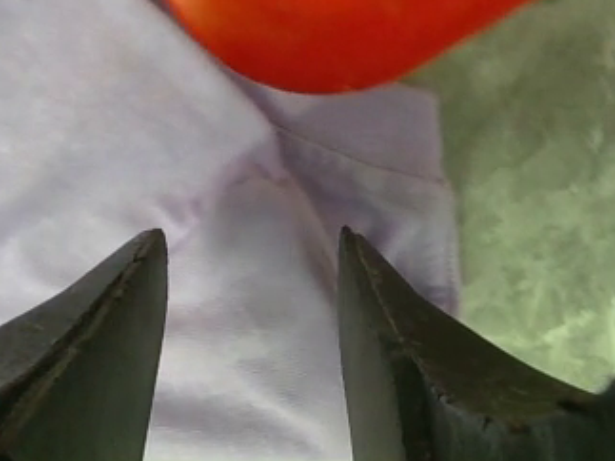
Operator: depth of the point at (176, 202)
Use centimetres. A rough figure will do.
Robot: 17 centimetres
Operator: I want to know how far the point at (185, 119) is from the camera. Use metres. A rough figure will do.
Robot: 0.17 metres
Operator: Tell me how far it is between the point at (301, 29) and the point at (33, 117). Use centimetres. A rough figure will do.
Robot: 10 centimetres
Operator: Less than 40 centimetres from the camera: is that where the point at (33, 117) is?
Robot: yes
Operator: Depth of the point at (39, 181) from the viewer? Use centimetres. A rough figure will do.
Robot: 17 centimetres
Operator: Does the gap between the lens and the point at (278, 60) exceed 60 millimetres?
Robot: yes
